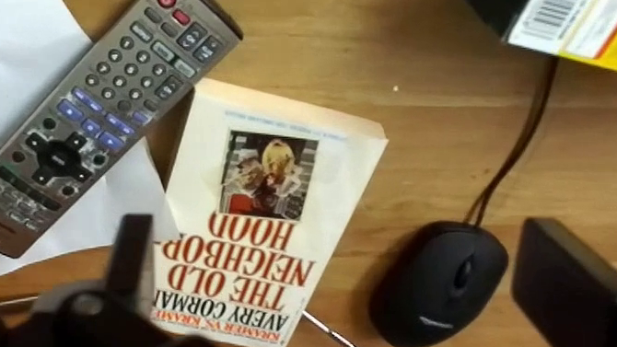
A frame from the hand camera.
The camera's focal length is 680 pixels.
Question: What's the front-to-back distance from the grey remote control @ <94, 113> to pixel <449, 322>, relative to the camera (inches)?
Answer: 4.1 inches

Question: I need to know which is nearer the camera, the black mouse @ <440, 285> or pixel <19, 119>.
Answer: pixel <19, 119>

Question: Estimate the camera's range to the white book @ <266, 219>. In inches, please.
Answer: 15.2 inches

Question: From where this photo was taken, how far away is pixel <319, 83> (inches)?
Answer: 14.1 inches

